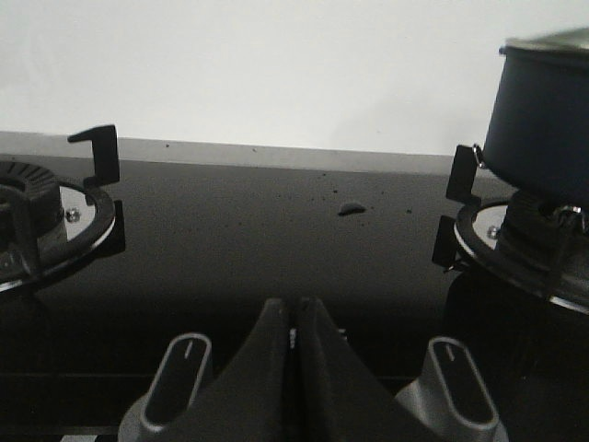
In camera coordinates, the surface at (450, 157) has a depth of 22.3 inches.
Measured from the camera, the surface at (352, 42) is 20.5 inches away.
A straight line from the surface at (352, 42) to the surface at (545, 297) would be 13.8 inches long.
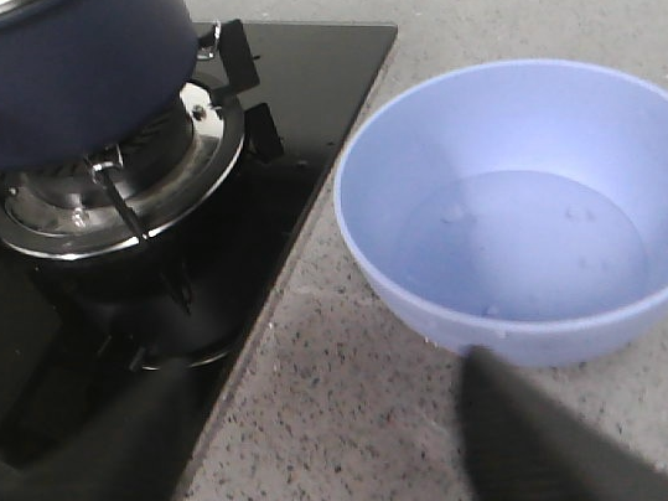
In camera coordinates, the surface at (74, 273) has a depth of 13.7 inches.
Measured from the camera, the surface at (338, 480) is 9.9 inches away.
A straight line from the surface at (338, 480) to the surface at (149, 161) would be 8.4 inches long.
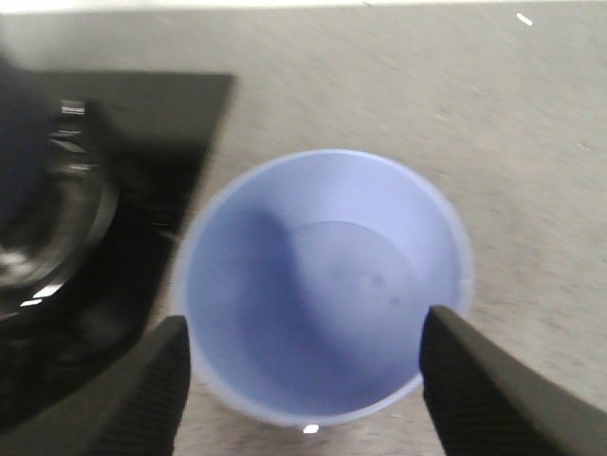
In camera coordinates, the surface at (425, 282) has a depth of 10.3 inches.
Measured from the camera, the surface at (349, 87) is 15.6 inches away.
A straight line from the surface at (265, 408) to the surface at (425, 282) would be 4.4 inches long.
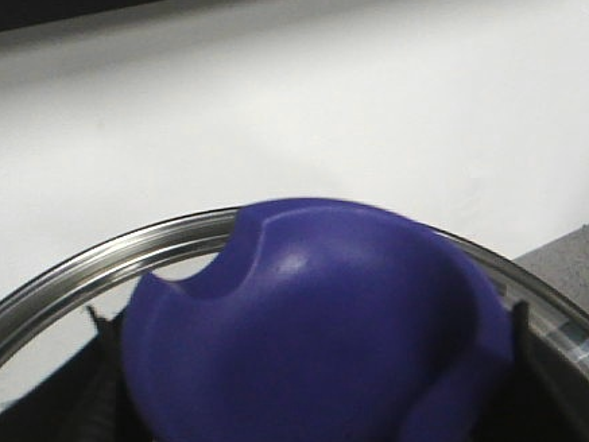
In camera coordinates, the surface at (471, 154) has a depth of 19.6 inches.
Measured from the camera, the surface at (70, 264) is 7.4 inches away.
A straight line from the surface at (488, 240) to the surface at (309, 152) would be 8.3 inches long.
